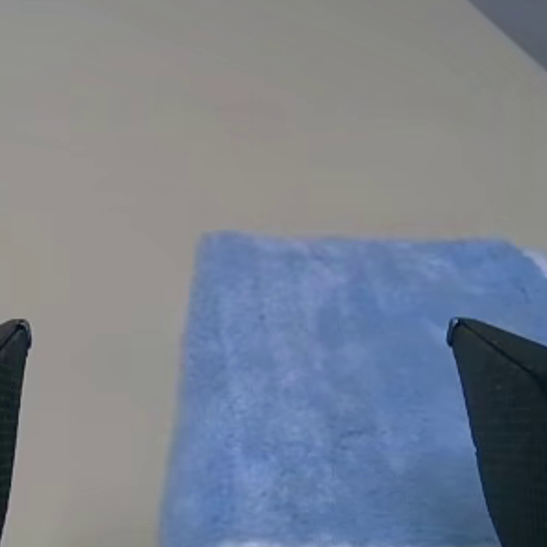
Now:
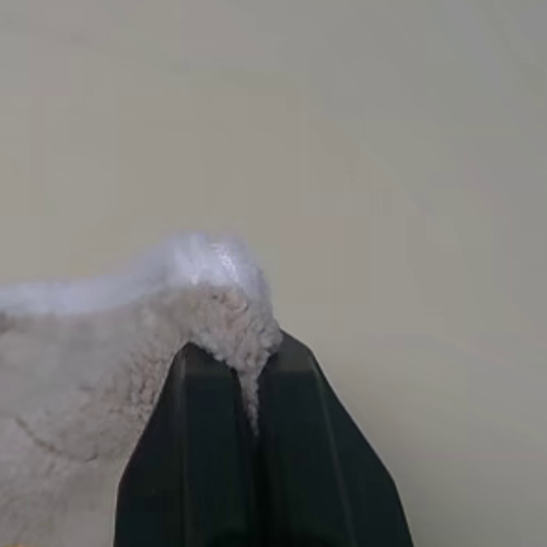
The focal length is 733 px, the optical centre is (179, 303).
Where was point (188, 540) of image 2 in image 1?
on the gripper
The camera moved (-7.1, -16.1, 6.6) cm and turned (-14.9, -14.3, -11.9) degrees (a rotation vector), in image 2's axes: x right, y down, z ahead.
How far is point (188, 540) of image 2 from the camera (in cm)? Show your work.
Match in image 1: it moves with the camera, so can't triangulate
Depth by eye ≈ 8.2 cm
